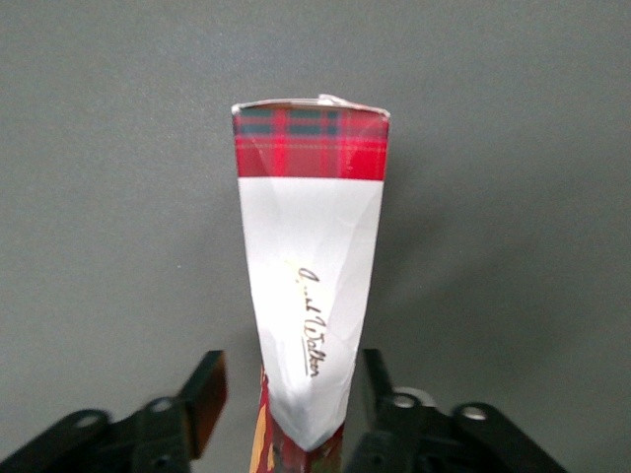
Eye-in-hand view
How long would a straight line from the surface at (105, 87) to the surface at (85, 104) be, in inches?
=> 0.5
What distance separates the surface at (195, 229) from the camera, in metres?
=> 0.207
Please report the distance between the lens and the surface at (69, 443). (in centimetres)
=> 9.5
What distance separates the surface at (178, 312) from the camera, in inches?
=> 8.5
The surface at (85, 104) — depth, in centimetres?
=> 19.3
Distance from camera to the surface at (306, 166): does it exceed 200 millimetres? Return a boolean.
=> false
